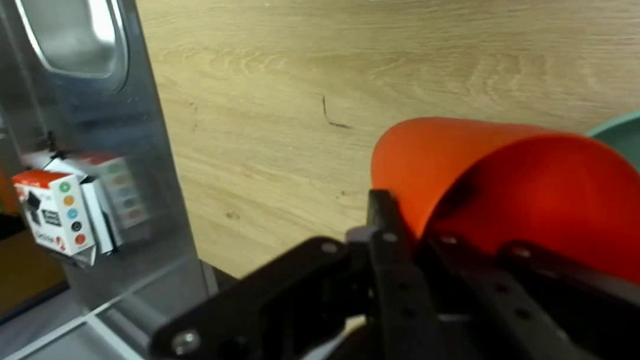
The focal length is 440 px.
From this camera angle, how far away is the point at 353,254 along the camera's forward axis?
128 millimetres

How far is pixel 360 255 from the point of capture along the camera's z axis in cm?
12.8

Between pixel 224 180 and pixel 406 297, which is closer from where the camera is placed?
pixel 406 297

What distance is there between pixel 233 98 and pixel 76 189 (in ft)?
1.83

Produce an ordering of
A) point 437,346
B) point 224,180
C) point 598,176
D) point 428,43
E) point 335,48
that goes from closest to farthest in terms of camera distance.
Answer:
1. point 437,346
2. point 598,176
3. point 428,43
4. point 335,48
5. point 224,180

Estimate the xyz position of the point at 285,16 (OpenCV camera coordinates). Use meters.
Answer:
(-0.031, -0.147, 0.390)

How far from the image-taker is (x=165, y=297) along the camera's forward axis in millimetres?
856

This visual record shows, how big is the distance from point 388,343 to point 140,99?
2.054ft

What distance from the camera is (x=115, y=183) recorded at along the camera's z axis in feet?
2.63

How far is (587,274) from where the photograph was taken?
0.369 ft

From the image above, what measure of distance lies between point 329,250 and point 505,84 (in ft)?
0.76

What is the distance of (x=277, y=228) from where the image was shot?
519 millimetres

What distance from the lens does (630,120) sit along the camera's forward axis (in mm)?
233

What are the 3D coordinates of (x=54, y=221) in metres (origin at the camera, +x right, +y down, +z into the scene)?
(-0.538, 0.085, 0.868)

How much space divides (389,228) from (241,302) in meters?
0.06

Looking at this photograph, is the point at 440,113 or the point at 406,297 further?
the point at 440,113

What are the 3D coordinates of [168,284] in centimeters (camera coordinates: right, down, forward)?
(-28.8, 20.0, 82.1)

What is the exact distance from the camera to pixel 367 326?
94mm

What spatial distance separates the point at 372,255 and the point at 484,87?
0.751 ft

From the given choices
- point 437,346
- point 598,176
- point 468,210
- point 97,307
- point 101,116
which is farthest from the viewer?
point 97,307

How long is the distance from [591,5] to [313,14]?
0.20 m

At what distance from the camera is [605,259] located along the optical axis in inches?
6.48

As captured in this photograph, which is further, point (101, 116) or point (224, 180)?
point (101, 116)
